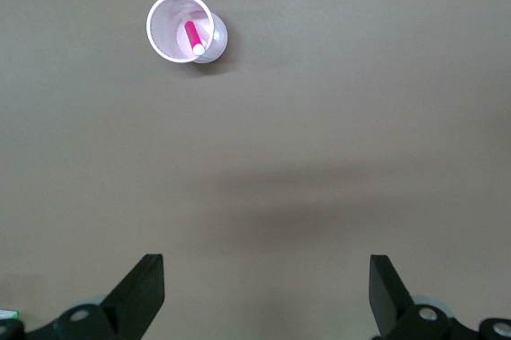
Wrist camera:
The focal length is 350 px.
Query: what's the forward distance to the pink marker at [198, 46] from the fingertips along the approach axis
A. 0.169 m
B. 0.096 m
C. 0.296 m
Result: C.
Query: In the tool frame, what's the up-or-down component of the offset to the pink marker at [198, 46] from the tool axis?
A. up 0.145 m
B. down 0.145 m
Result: A.
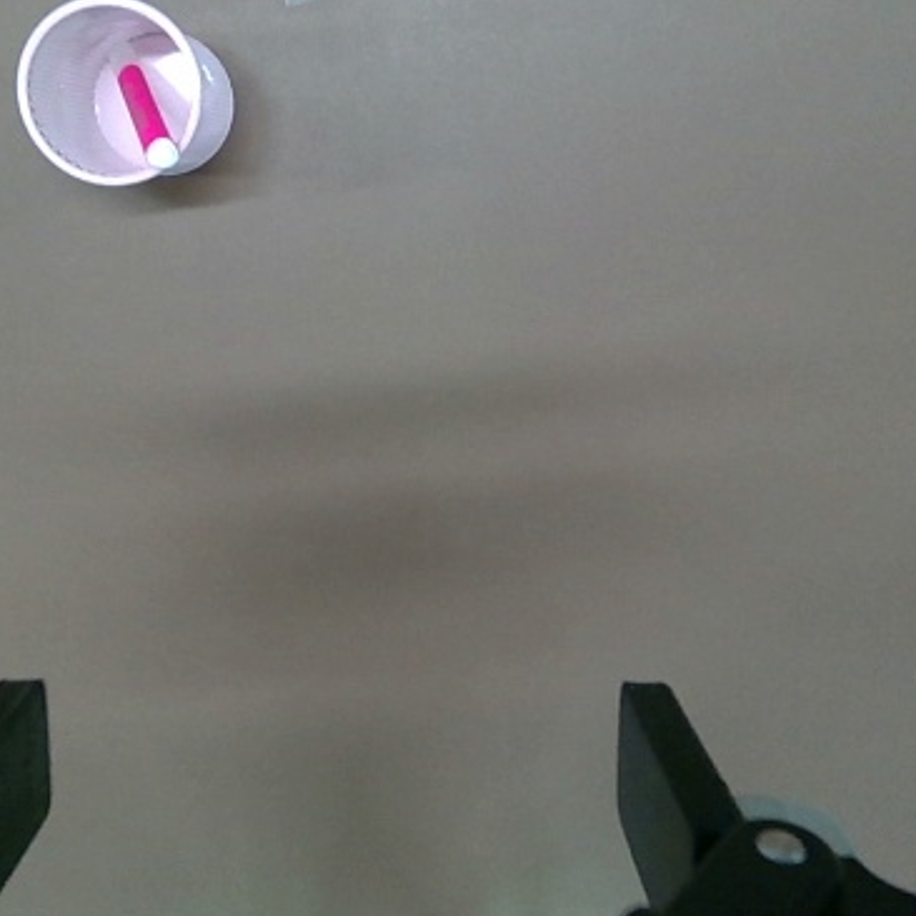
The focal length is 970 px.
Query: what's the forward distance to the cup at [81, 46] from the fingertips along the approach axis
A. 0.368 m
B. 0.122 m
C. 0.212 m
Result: A.
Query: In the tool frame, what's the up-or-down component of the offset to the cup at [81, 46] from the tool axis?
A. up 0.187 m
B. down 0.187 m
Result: A.
